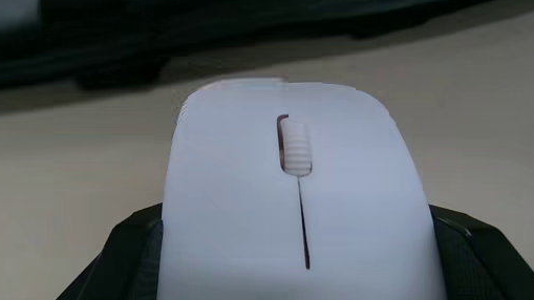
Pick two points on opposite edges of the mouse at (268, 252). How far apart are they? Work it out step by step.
Physical size ~ 5.0 cm
Opposite edges: (162, 252), (436, 252)
Apparent size = 436 - 162 = 274 px
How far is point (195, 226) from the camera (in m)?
0.07
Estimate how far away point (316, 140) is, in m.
0.09
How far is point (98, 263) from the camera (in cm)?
6.6
